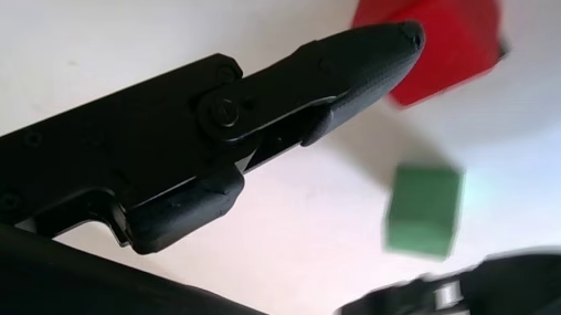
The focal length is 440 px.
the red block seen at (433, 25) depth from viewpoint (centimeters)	17
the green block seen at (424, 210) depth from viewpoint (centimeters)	29
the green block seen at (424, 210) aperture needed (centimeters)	5
